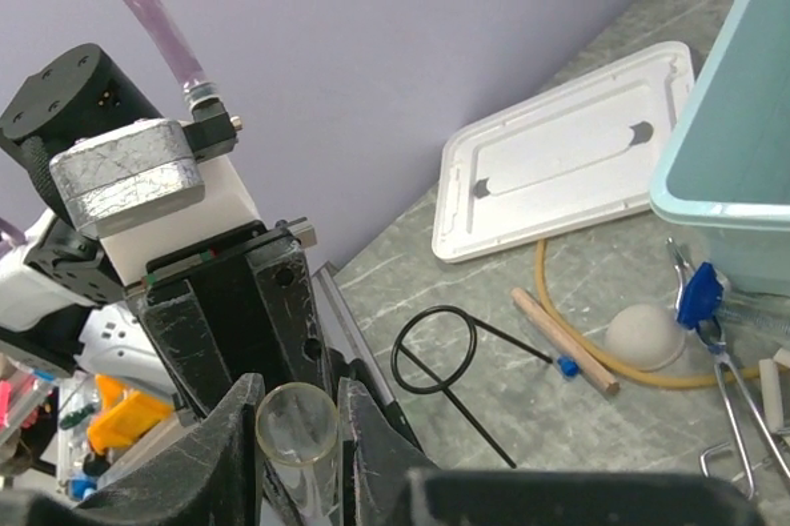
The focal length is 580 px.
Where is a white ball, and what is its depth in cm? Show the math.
Pixel: (642, 333)
Opposite edges: (614, 318), (681, 352)
Apparent size = sqrt((681 - 614)**2 + (352 - 318)**2) = 75 px
Real size ~ 6.0 cm
Distance from the camera = focal length * real size / apparent size = 580 * 6.0 / 75 = 46.4 cm
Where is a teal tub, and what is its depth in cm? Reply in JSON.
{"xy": [769, 179], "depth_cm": 47.4}
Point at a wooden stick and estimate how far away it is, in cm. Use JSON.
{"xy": [596, 373], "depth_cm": 50.3}
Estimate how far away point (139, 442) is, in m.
0.923
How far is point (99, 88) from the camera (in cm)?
24.0
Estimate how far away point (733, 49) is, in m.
0.418
